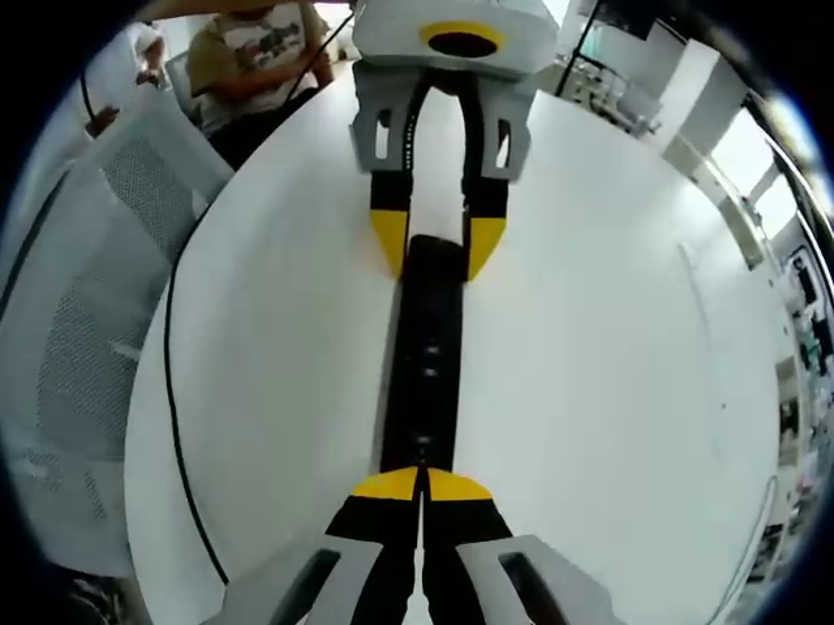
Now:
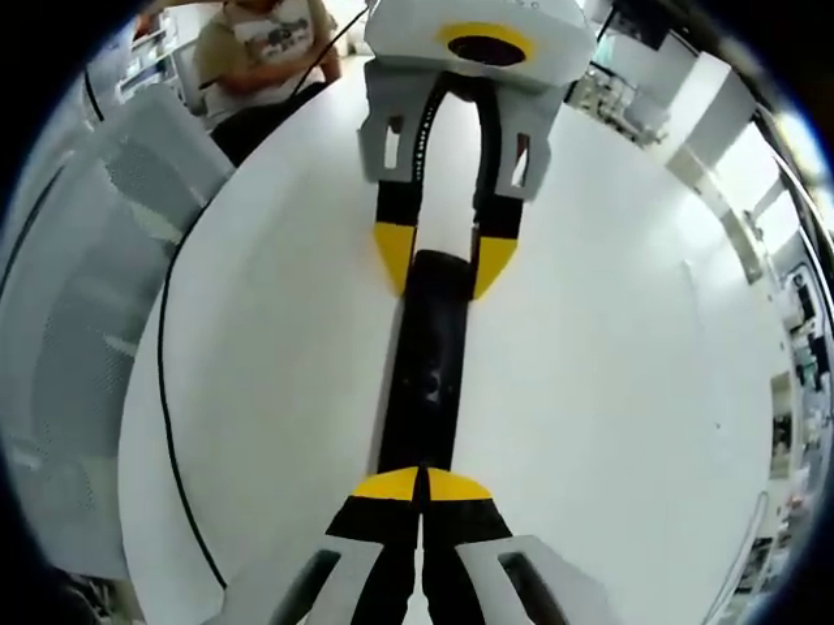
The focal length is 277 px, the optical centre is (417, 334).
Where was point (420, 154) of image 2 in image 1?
[408, 144]
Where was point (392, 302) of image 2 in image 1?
[390, 286]
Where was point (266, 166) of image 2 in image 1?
[264, 166]
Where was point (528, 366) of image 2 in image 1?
[526, 347]
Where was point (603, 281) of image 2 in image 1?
[599, 265]
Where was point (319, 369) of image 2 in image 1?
[320, 354]
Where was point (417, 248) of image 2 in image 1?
[411, 232]
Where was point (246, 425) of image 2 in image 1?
[249, 412]
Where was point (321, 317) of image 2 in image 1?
[320, 304]
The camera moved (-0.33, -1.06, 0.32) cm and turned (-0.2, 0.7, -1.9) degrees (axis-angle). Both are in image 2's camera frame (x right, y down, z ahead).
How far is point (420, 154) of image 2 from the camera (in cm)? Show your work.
Match in image 1: (408, 144)
Lens distortion: too large to triangulate
Estimated depth ≈ 11.0 cm
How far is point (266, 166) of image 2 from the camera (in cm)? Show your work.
Match in image 1: (264, 166)
Lens distortion: too large to triangulate
Estimated depth ≈ 20.6 cm
